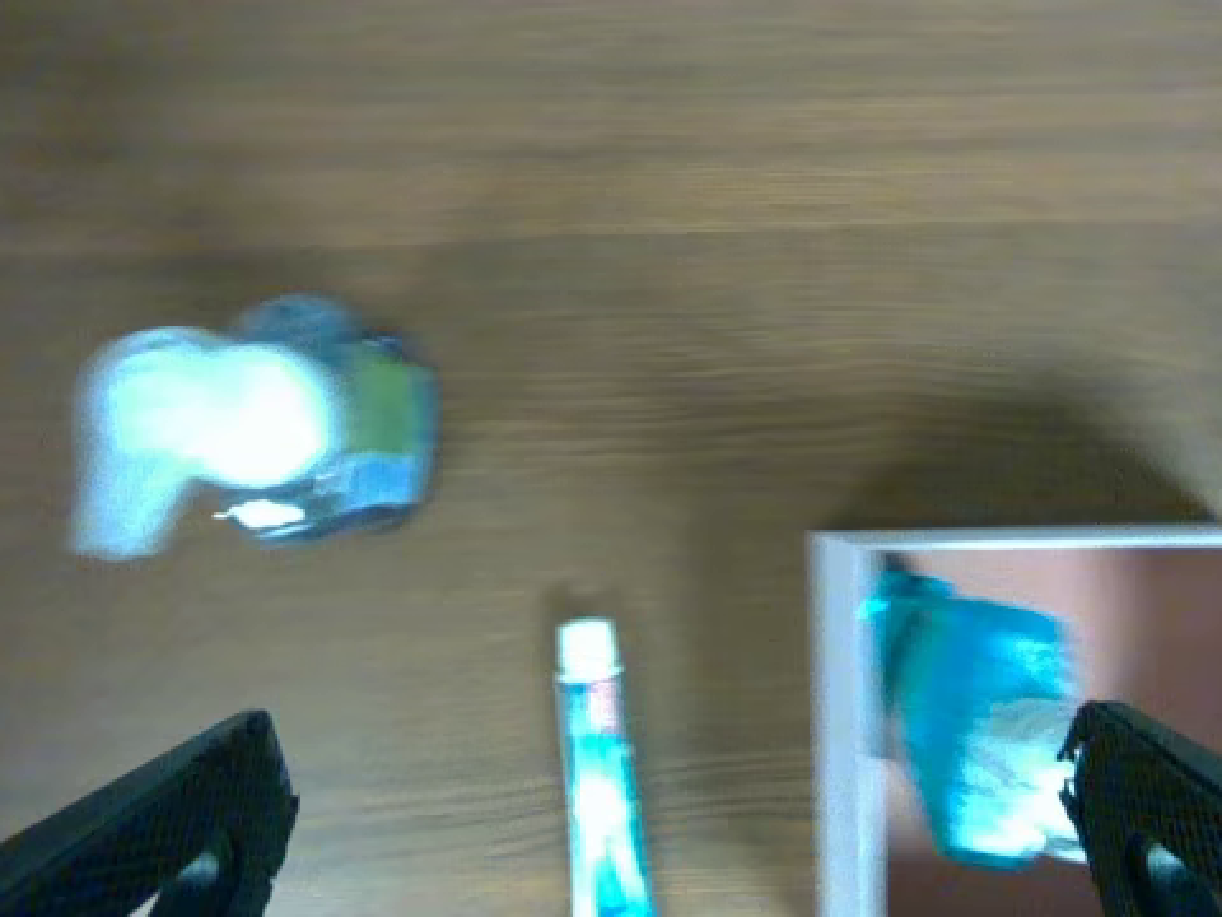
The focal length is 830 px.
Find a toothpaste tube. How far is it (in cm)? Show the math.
Location: (604, 816)
Endpoints: (565, 771), (631, 766)
Size in pixels = √((631 - 565)² + (771 - 766)²) = 66 px
Real size ≈ 2.8 cm
Depth = focal length × real size / size in pixels = 830 × 2.8 / 66 = 35.2 cm
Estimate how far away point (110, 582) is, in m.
0.361
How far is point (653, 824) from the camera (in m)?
0.362
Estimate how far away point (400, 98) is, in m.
0.374
